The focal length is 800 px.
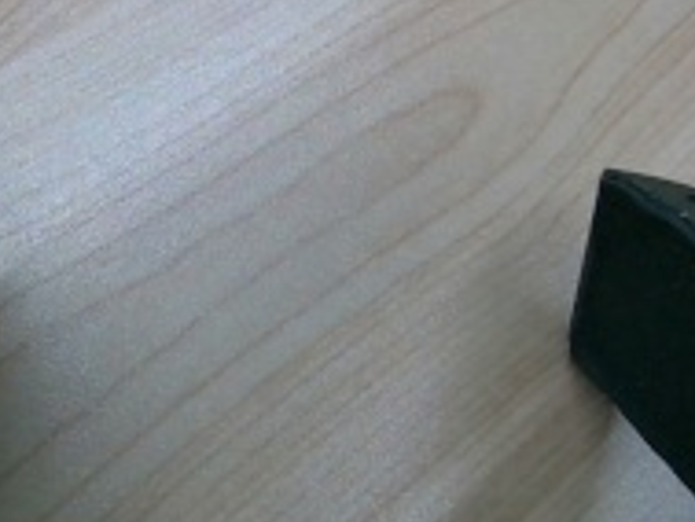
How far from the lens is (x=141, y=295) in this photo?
101 mm

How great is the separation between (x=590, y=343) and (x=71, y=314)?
0.064 m

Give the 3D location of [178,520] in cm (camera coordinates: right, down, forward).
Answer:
(-2.0, 3.0, 9.2)

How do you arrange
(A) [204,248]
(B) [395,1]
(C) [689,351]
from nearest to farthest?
(C) [689,351] < (A) [204,248] < (B) [395,1]

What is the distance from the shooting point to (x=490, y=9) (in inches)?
5.05

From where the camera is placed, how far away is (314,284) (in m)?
0.106

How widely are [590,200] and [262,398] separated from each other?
0.054 m

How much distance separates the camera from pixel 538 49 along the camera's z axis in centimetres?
12.7

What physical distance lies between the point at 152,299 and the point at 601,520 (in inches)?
2.37

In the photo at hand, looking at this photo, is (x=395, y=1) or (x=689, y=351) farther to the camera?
(x=395, y=1)

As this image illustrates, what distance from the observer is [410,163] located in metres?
0.115

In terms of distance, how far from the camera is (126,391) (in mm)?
96

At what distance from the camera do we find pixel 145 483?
0.304 ft

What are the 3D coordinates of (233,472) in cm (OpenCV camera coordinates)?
(-1.4, 2.5, 9.5)

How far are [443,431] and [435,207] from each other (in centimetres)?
3.1

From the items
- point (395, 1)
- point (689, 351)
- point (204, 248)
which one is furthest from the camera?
point (395, 1)

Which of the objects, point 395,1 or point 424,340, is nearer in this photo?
point 424,340

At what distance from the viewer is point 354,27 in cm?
12.3

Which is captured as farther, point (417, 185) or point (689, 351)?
point (417, 185)

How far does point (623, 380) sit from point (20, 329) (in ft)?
0.232

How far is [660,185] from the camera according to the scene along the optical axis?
0.294 feet

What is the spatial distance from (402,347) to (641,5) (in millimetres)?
70

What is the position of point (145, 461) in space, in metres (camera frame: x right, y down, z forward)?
(-0.024, 0.024, 0.094)
